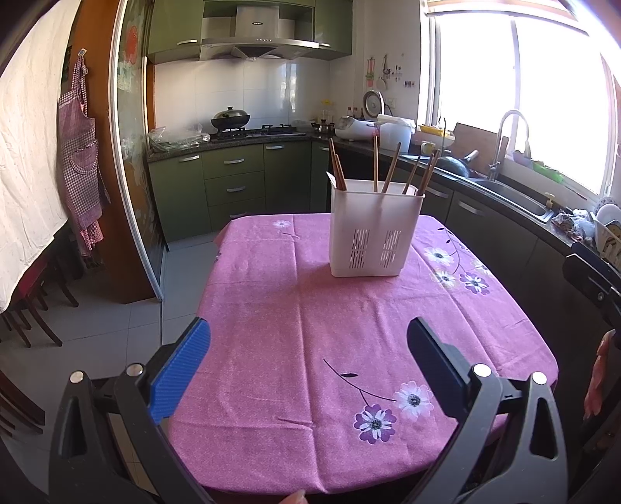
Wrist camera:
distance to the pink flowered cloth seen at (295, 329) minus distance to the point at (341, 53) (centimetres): -128.2
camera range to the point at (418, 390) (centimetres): 23.3
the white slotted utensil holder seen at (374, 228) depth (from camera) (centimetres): 36.0
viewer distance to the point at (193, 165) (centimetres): 148.1
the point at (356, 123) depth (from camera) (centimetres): 143.4
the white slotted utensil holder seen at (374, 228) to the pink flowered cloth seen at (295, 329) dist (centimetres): 19.2
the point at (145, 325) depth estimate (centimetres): 110.6
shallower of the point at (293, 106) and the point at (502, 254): point at (502, 254)
